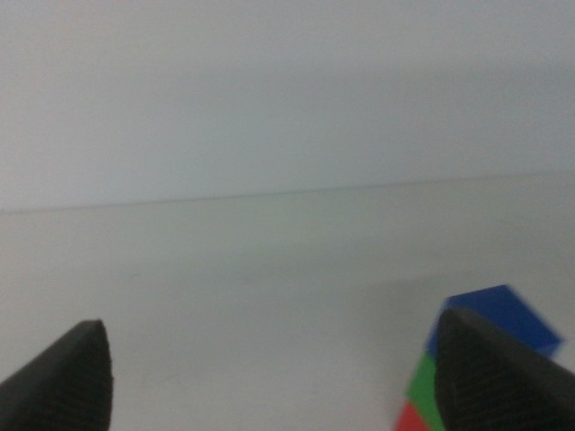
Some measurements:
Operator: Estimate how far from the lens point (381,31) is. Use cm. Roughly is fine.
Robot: 58 centimeters from the camera.
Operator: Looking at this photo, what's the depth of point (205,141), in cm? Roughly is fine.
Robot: It's roughly 60 centimeters from the lens.
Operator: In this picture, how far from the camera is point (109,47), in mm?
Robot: Its depth is about 507 millimeters.
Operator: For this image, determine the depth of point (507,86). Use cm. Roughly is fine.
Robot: Somewhere near 68 centimeters.
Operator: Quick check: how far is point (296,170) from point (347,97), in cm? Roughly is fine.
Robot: Close to 11 centimeters.
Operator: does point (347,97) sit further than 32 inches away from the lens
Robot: nope
